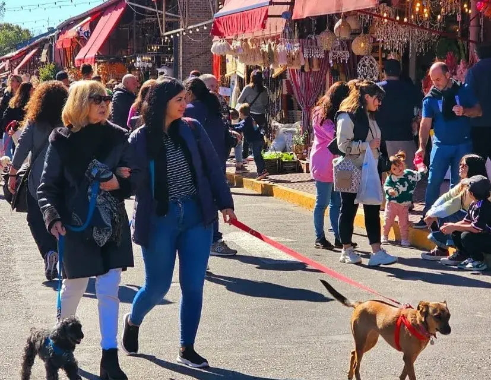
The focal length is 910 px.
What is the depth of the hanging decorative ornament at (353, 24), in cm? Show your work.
Edges: (349, 14), (358, 32)
True size ≈ 33.0 cm
Size in the image = √((358 − 349)² + (32 − 14)²) = 20 px
Depth = focal length × true size / size in the image = 910 × 33.0 / 20 = 1501.5 cm
